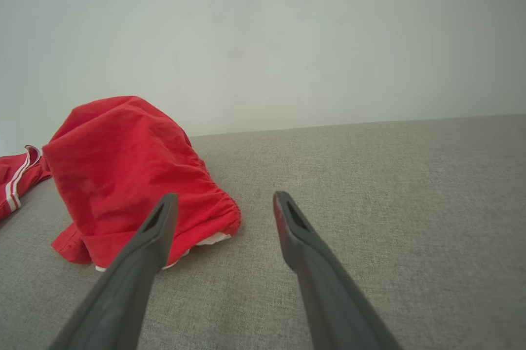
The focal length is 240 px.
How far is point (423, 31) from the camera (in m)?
0.389
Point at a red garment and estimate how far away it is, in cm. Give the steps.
Location: (122, 157)
Edge pixels: (58, 188), (209, 174)
Size in the image = √((209 − 58)² + (188 − 174)²) = 152 px
Physical size ≈ 11.9 cm
Distance = focal length × physical size ÷ size in the image = 240 × 11.9 ÷ 152 = 18.8 cm
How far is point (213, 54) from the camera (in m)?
0.508
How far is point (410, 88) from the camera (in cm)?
44.3
